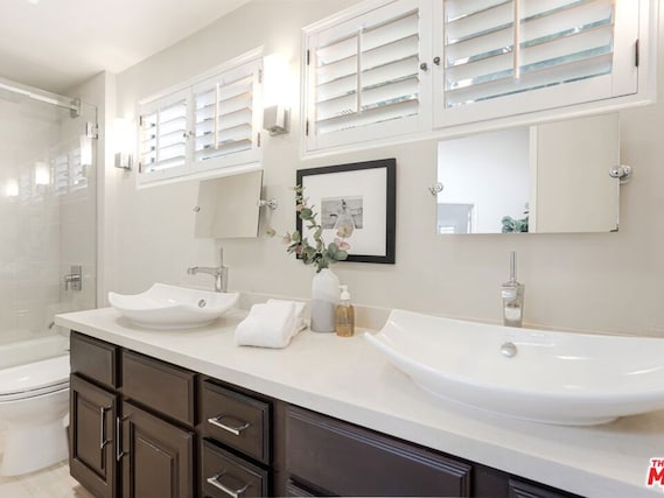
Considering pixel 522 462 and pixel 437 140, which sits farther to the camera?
pixel 437 140

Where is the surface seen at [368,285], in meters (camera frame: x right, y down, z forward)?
(0.15, 0.15, 1.47)

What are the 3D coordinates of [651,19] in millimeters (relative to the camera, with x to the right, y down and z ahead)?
(862, -620, 990)

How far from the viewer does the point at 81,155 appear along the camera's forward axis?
2.74 m

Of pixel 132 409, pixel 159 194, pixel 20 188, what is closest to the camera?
pixel 132 409

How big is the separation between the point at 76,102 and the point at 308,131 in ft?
7.14

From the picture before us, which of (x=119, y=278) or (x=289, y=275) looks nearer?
(x=289, y=275)

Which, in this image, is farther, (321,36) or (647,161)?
(321,36)

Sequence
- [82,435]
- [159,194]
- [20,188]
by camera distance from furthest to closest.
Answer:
[20,188] > [159,194] > [82,435]

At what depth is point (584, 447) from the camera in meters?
0.61

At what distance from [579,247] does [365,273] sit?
722 mm

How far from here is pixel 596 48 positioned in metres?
1.06

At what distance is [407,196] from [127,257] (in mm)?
2056

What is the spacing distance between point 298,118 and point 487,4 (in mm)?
840

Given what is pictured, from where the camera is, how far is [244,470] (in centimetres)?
96

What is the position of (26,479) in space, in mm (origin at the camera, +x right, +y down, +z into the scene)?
(-1531, 1156, 1813)

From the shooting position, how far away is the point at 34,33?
2118mm

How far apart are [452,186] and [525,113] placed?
31 cm

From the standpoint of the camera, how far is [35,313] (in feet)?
9.11

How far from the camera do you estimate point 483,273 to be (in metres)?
1.22

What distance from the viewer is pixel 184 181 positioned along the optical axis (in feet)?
7.04

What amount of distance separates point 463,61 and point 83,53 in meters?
2.39

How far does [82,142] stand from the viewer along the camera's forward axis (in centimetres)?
272
